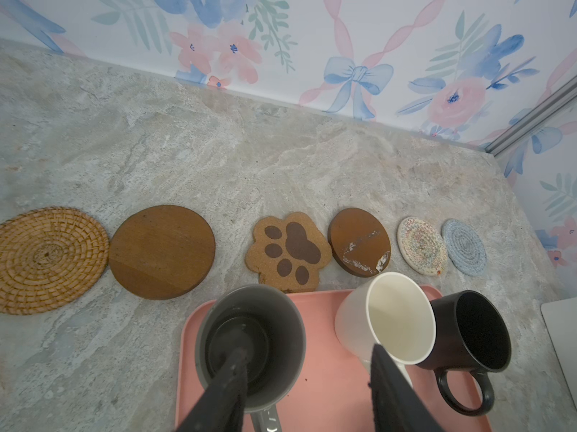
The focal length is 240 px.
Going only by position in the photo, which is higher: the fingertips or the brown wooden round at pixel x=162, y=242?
The brown wooden round at pixel x=162, y=242.
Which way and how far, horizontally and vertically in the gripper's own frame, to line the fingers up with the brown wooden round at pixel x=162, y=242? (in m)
Left 0.166 m, down 0.061 m.
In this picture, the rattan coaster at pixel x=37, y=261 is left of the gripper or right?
Left.
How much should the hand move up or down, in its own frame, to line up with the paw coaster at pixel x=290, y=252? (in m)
Down 0.100 m.
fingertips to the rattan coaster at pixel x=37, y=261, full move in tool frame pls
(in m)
Left 0.266 m, down 0.056 m, forward 0.135 m.
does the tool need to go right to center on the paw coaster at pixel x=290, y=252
No.
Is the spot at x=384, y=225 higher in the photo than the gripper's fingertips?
Yes.
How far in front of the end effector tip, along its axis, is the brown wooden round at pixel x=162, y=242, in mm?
Roughly 179 mm.
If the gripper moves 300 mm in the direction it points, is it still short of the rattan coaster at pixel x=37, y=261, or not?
No.
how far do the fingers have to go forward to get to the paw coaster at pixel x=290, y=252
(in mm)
Roughly 215 mm.
